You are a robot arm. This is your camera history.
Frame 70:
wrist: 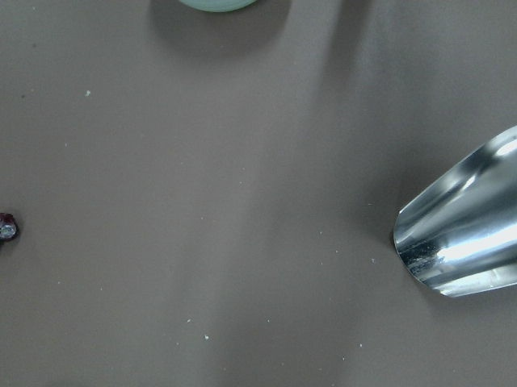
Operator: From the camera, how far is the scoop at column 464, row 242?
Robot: 10.1 in
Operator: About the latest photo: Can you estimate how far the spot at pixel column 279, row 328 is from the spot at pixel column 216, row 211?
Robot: 4.1 in
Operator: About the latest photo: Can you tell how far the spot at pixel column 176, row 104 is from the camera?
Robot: 13.1 in
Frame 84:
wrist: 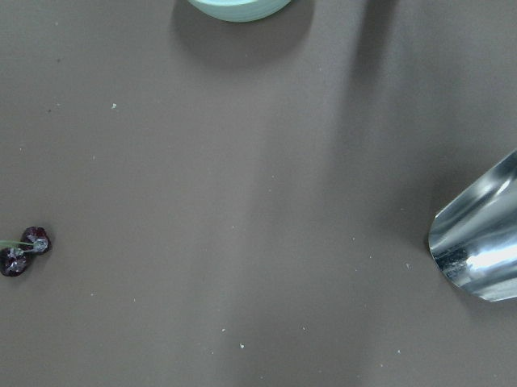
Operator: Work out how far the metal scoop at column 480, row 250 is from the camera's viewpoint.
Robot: 10.2 in
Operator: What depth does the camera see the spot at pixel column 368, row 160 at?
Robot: 11.8 in
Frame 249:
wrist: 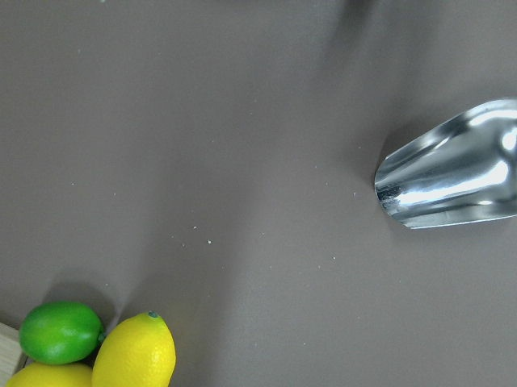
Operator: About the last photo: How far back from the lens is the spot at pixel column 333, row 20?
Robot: 13.4 in
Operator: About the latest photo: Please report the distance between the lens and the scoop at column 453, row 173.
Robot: 12.5 in
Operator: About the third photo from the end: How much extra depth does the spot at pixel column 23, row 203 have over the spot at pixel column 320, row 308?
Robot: 2.4 in
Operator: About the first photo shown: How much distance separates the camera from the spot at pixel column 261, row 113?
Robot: 12.5 in
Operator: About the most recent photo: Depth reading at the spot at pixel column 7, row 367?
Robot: 13.6 in
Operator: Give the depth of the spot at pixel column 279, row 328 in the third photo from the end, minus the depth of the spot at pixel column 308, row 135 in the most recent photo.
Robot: -2.3 in
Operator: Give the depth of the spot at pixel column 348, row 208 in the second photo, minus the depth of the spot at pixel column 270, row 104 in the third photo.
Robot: -1.9 in
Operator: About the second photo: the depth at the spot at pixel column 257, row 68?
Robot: 13.1 in
